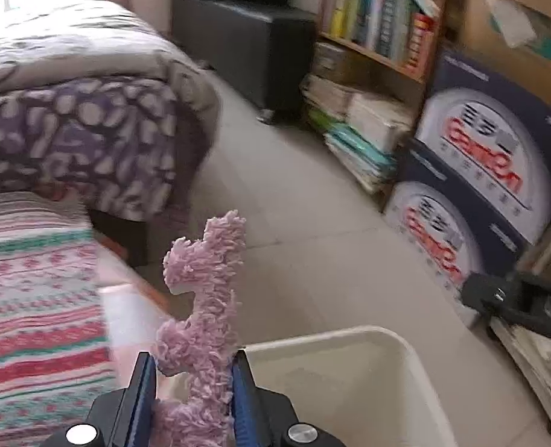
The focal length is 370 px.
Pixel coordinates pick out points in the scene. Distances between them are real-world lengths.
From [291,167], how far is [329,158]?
169mm

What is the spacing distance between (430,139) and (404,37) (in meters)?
0.286

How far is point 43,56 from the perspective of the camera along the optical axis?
469 mm

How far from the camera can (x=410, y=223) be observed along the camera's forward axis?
34.74 inches

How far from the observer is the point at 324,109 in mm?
1152

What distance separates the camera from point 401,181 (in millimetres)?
889

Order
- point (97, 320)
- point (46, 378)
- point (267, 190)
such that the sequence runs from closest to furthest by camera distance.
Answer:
1. point (46, 378)
2. point (97, 320)
3. point (267, 190)

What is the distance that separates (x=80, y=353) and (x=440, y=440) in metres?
0.315

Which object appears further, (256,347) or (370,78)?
(370,78)

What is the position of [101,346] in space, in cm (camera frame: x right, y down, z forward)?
(-13.7, 9.7, 26.0)

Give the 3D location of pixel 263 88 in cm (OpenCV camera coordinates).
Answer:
(-2.4, -46.3, 122.5)

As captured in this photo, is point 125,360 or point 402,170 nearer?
point 125,360

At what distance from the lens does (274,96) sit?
4.081 ft

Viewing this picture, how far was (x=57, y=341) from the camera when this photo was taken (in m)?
0.254

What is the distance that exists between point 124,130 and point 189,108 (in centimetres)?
14.9

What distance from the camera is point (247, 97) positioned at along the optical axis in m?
1.390

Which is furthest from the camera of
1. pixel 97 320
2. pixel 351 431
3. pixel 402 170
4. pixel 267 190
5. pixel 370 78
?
pixel 370 78

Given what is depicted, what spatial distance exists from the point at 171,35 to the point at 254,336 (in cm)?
229.6

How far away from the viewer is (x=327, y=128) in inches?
46.70

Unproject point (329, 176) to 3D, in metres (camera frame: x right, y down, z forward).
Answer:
(0.165, -0.141, 1.106)

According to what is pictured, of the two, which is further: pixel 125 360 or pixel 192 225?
pixel 192 225

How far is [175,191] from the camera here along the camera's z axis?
1.824ft

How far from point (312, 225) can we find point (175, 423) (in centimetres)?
81.0
